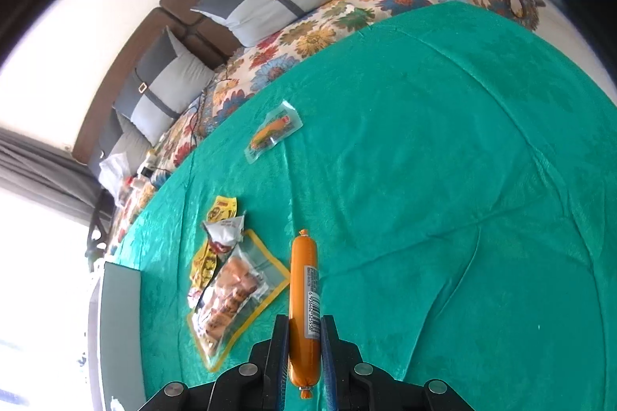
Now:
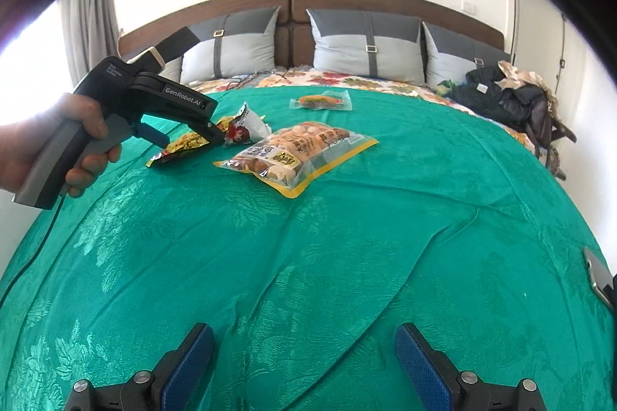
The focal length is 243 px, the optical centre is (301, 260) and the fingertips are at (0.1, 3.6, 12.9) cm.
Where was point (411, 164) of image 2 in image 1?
[392, 188]
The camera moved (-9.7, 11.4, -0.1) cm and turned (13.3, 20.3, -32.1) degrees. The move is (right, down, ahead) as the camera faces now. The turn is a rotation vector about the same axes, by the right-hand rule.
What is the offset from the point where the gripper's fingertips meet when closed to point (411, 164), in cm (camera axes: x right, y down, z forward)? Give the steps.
Same point in image 1: (392, 188)
Lens distortion: too large to triangulate
Estimated depth ≈ 21.4 cm
Right of the camera ≈ 11.2 cm
Down from the camera ≈ -9.7 cm
Offset = (right, down, depth) - fingertips = (11.2, -9.7, 21.4) - (0.1, 3.6, 12.9) = (11.1, -13.3, 8.5) cm
Would closing now pinch that exact spot? no
